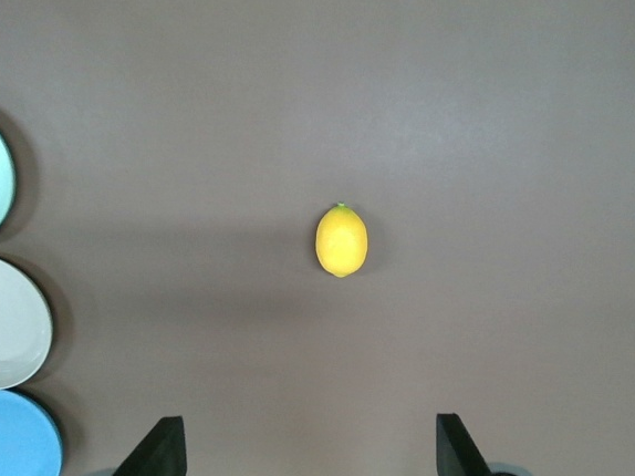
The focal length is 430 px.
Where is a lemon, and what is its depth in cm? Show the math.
Pixel: (341, 236)
Edges: (321, 221), (362, 263)
Size in the image = sqrt((362 - 321)**2 + (263 - 221)**2) = 59 px
Real size ~ 7.0 cm
Distance = focal length * real size / size in the image = 430 * 7.0 / 59 = 51.0 cm
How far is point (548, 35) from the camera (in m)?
0.49
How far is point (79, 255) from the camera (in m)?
0.56
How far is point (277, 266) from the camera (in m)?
0.56
